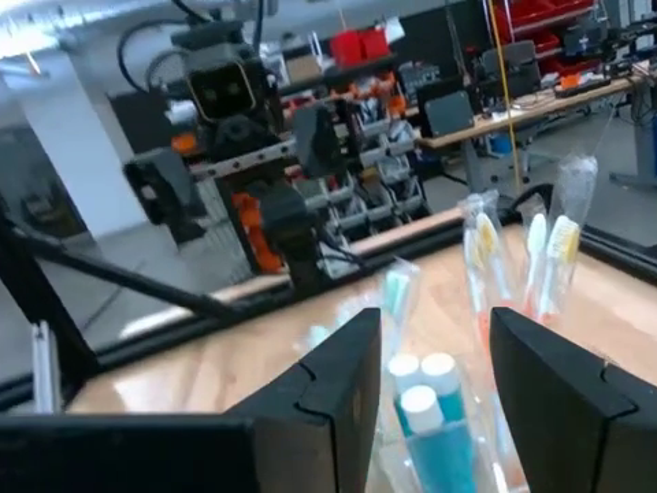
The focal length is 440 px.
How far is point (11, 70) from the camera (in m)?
4.34
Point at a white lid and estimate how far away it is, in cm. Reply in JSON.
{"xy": [404, 367], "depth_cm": 31.5}
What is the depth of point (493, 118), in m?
2.41
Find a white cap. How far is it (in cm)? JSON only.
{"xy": [422, 410], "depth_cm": 27.6}
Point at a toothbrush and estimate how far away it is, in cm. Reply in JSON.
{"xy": [564, 232], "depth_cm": 29.4}
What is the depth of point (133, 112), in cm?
403.2
